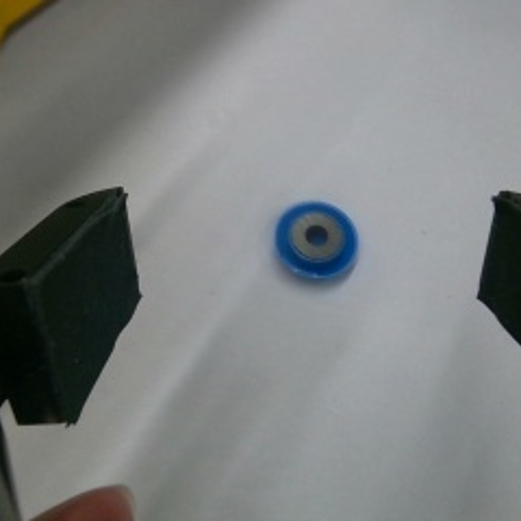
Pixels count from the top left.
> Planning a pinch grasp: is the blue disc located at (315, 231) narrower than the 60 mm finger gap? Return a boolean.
True
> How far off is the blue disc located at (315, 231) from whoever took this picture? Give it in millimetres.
167 mm
